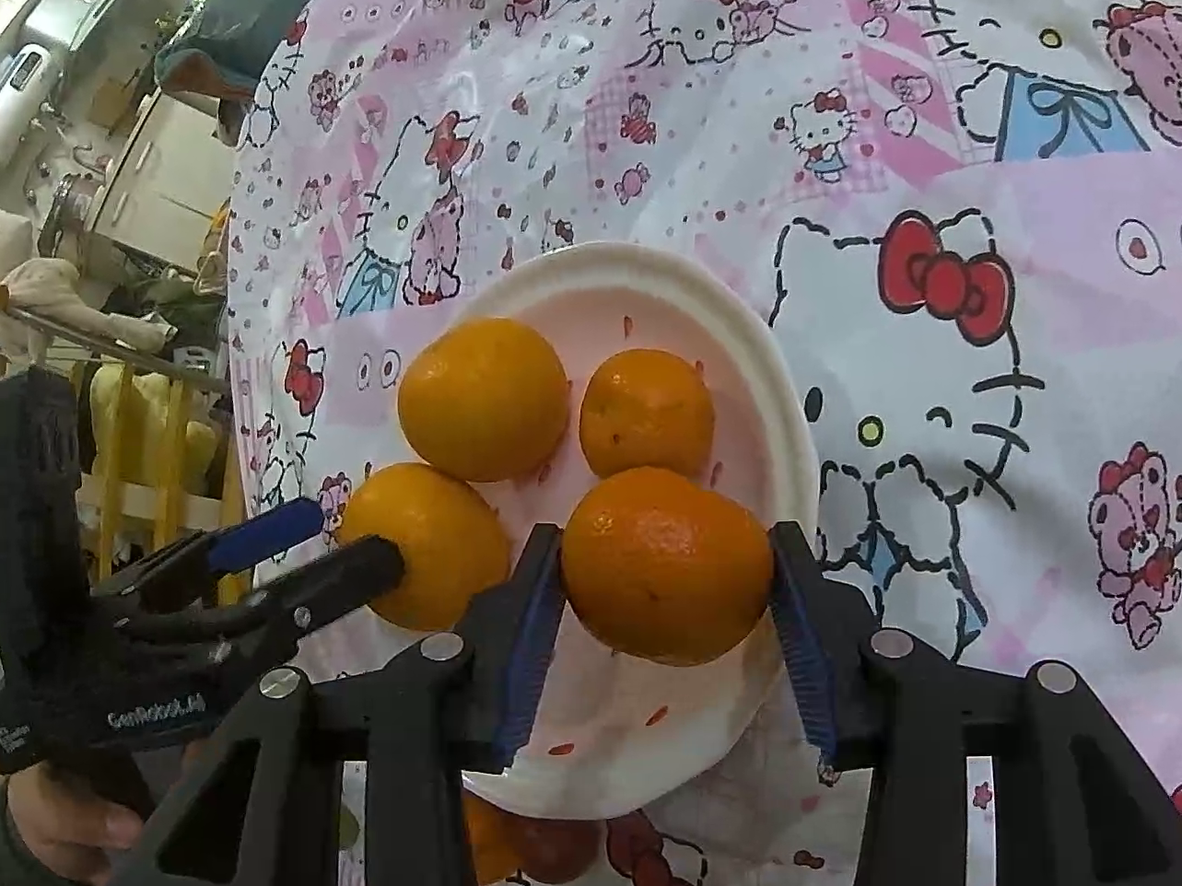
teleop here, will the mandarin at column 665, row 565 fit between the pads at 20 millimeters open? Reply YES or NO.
NO

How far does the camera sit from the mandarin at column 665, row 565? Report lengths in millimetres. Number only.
93

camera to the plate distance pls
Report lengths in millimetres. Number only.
154

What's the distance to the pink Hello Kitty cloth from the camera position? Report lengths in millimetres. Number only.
130

